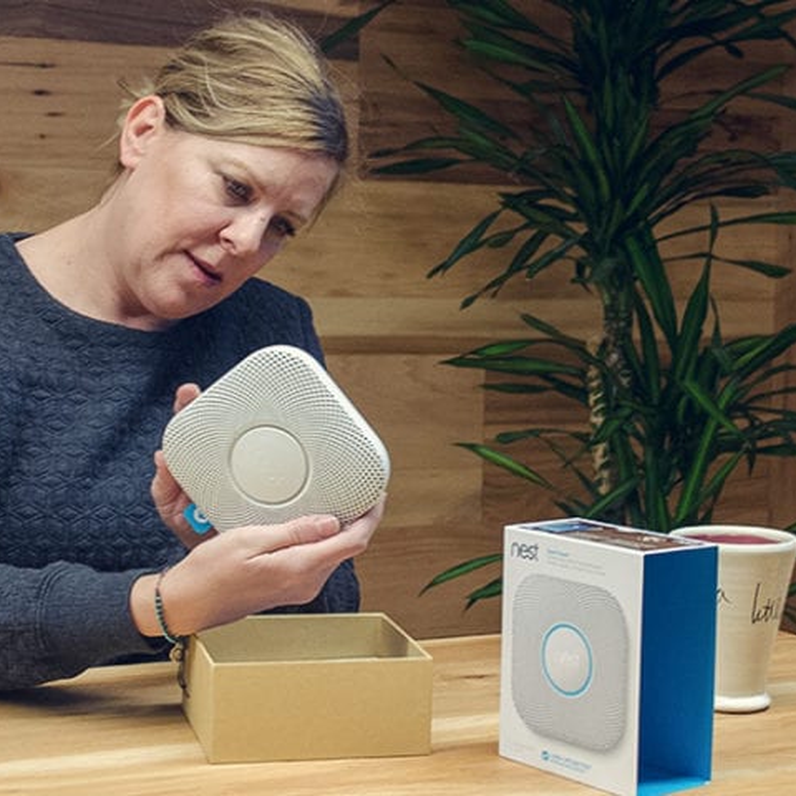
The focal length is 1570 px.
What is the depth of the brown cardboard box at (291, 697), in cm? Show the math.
Edges: (182, 692), (434, 681)
Actual size ≈ 19.8 cm
Size in pixels = sqrt((434 - 182)^2 + (692 - 681)^2) = 252 px
Distance = focal length * actual size / size in pixels = 1570 * 19.8 / 252 = 123.4 cm
